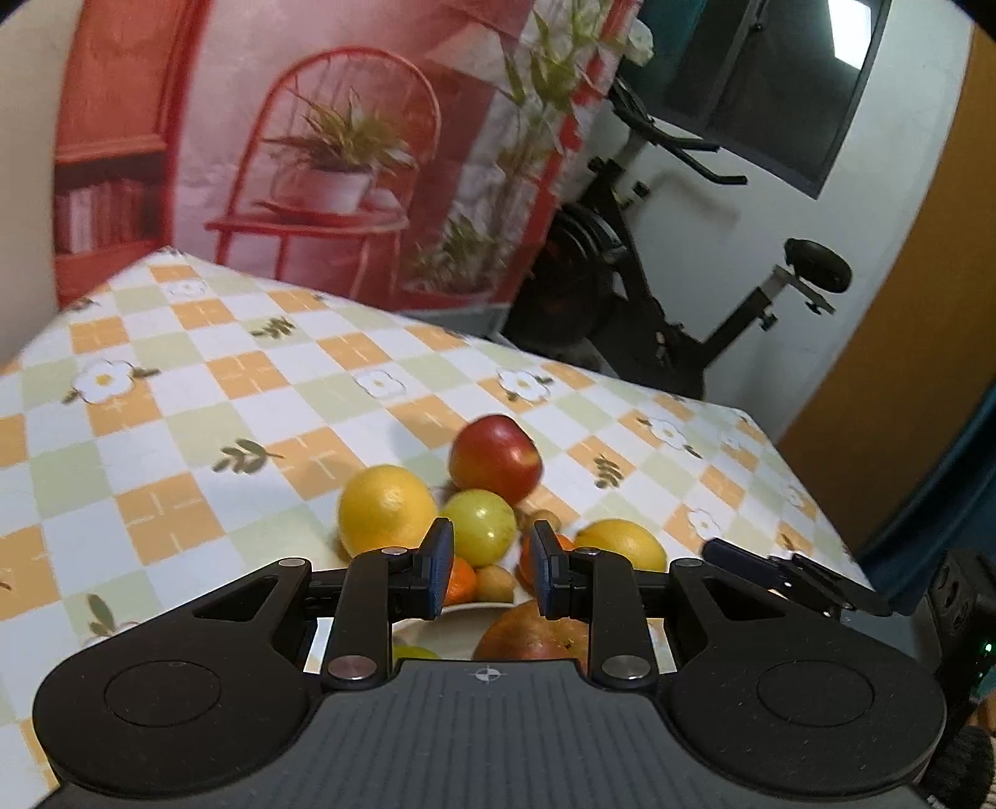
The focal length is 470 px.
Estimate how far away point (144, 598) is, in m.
0.175
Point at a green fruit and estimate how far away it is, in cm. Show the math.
Location: (485, 529)
Edge pixels: (468, 489), (496, 562)
Size in pixels = √((496 - 468)² + (562 - 489)²) = 78 px
Actual size ≈ 4.4 cm
Depth = focal length · actual size / size in pixels = 470 · 4.4 / 78 = 26.5 cm
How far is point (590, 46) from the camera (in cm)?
88.6
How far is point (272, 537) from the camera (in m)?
0.239
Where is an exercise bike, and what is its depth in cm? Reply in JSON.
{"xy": [568, 302], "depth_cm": 140.6}
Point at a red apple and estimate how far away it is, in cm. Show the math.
Location: (492, 453)
Edge pixels: (453, 442), (542, 471)
Size in pixels = √((542 - 453)² + (471 - 442)²) = 94 px
Actual size ≈ 5.9 cm
Depth = focal length · actual size / size in pixels = 470 · 5.9 / 94 = 29.5 cm
